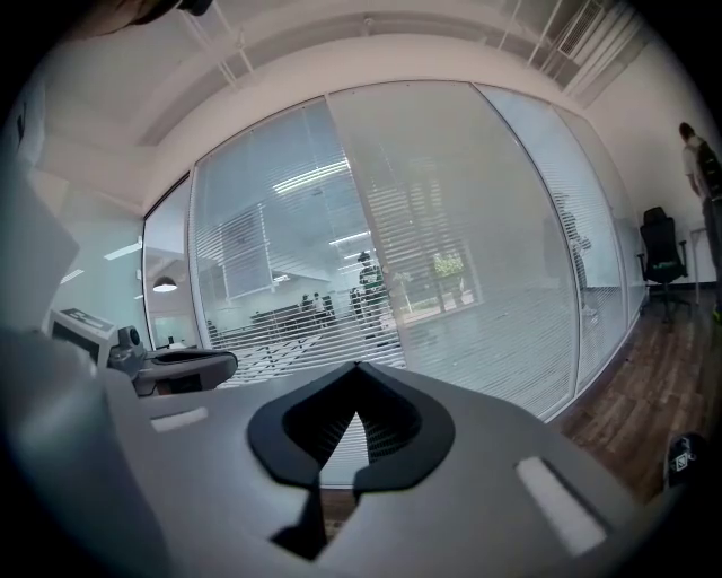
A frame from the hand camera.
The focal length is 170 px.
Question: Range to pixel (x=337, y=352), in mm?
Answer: 623 millimeters

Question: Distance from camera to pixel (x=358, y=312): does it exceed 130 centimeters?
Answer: nope

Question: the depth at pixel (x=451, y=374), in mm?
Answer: 580 millimeters

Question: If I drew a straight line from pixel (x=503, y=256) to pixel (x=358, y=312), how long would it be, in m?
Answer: 0.627 meters

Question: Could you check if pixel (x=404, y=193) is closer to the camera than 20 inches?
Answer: nope

